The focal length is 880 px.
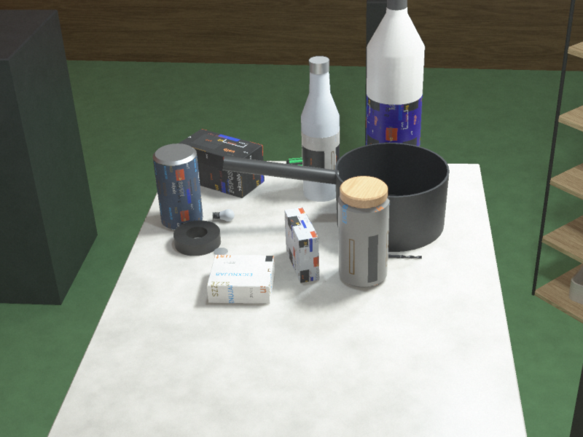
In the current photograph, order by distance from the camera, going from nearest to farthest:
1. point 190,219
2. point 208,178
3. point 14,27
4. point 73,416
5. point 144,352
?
1. point 73,416
2. point 144,352
3. point 190,219
4. point 208,178
5. point 14,27

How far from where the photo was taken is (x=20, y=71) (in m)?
2.382

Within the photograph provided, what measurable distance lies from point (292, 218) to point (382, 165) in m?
0.229

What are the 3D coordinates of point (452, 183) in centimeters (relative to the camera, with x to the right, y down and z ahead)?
(26.8, -5.9, 146.2)

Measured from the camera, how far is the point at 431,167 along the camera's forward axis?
1.368m

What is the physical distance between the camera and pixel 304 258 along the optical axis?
121.7 cm

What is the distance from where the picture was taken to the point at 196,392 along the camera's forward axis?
1.056 m

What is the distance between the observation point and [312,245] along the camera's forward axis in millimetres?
1209

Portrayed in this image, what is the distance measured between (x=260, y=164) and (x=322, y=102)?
5.59 inches

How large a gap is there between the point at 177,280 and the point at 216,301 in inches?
3.25

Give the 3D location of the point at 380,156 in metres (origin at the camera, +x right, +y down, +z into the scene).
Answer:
(0.141, -0.099, 1.395)

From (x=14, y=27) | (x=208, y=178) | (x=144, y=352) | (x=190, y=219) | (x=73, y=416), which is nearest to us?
(x=73, y=416)

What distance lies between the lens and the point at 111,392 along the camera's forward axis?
41.77 inches

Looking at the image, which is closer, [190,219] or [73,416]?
[73,416]

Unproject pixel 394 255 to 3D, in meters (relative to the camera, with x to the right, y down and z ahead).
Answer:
(0.150, 0.053, 1.279)

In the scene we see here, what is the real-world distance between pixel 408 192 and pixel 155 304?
0.459 m

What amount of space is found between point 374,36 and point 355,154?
183mm

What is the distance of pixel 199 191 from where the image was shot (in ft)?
4.440

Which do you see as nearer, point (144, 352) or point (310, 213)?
point (144, 352)

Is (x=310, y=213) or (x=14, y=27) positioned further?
(x=14, y=27)

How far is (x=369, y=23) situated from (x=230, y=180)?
1.273 m

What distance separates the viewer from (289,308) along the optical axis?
1.189m

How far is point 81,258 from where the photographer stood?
2.896 m
